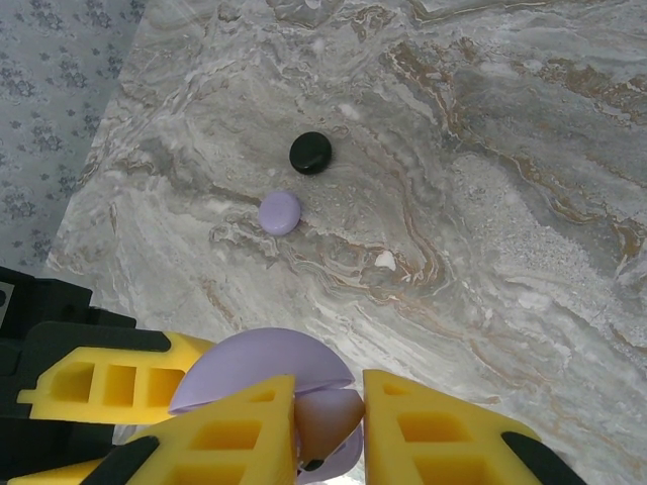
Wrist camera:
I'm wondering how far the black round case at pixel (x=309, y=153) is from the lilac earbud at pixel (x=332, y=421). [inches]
14.8 in.
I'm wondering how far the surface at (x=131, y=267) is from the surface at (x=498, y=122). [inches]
18.7 in.
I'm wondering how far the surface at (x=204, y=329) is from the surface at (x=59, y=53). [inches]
20.7 in.
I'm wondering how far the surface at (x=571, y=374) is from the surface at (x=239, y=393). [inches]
12.5 in.
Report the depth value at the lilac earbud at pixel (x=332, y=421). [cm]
8.3 cm.
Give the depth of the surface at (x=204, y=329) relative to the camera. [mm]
455 mm.
